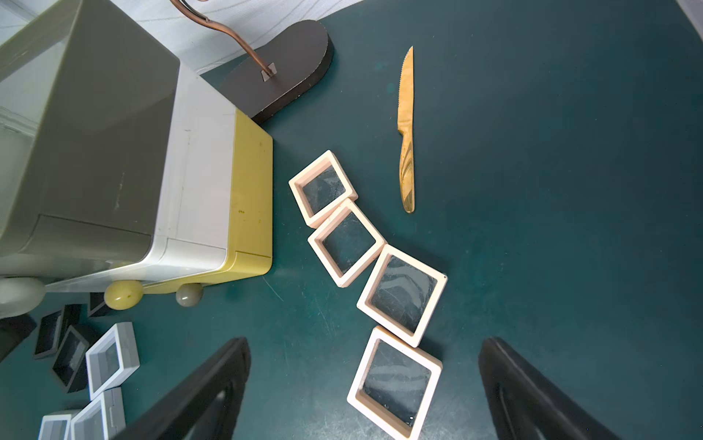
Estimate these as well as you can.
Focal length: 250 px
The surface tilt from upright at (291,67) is 89°.
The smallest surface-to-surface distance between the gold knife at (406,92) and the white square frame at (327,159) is 5.3 centimeters.
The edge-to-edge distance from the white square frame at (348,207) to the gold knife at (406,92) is 4.0 centimeters.
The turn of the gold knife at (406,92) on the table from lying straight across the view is 87°.
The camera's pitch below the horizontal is 64°.
